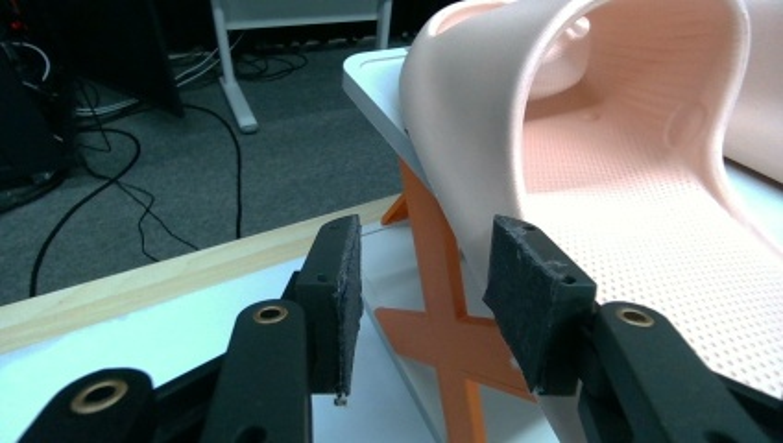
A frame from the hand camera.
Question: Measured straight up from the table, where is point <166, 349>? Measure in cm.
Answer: 0.0 centimeters

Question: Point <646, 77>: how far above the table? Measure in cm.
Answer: 20.5 centimeters

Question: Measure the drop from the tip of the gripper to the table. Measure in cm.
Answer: 19.5 centimeters

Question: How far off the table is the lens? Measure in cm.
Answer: 28.4 centimeters

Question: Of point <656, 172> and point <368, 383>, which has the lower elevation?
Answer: point <368, 383>

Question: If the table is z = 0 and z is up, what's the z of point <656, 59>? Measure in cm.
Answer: 21.3 centimeters

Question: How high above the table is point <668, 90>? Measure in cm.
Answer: 20.5 centimeters

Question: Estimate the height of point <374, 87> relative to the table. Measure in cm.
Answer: 16.7 centimeters

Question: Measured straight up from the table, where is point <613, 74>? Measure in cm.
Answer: 19.9 centimeters

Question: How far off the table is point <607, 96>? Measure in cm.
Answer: 19.1 centimeters

